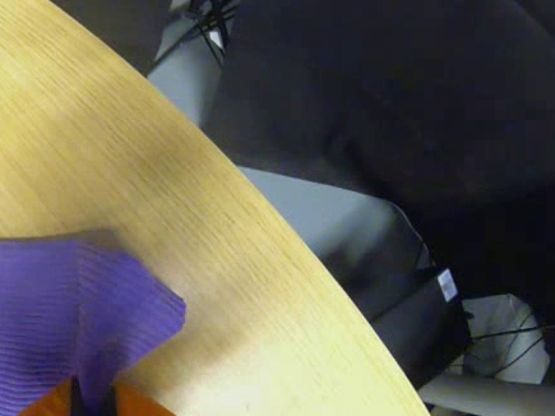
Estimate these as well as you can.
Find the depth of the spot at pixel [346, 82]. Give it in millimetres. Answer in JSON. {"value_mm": 713}
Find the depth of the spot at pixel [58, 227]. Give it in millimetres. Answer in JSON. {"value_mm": 150}
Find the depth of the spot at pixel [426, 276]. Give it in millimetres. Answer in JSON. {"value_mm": 716}
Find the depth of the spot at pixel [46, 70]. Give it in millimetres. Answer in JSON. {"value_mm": 165}
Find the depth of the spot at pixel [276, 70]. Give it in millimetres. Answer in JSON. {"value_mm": 747}
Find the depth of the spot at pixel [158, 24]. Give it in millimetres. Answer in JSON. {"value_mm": 707}
